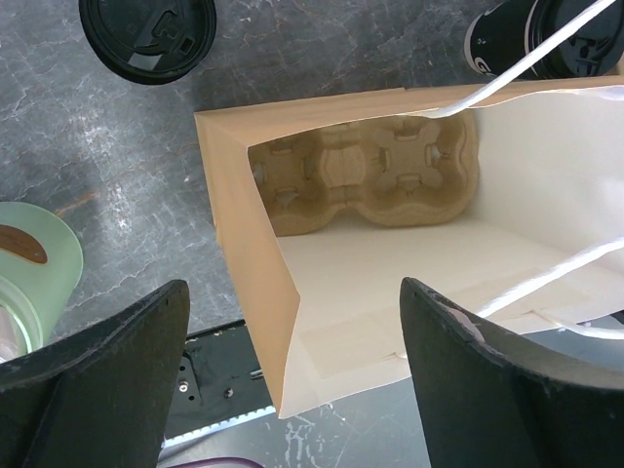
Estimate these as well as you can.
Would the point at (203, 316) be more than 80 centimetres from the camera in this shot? No
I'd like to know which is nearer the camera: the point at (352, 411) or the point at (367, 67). The point at (367, 67)
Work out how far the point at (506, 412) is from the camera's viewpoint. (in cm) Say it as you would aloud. Seven centimetres
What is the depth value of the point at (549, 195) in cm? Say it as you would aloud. Twenty-seven centimetres
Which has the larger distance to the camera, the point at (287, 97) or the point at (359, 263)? The point at (287, 97)
